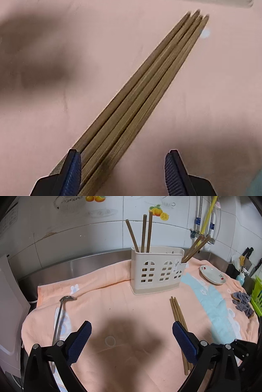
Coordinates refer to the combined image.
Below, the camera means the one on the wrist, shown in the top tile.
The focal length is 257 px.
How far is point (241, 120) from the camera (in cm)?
17.9
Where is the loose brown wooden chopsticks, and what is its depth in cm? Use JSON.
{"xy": [143, 93], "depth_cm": 19.9}
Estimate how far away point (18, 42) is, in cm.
25.8
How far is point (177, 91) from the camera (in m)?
0.201
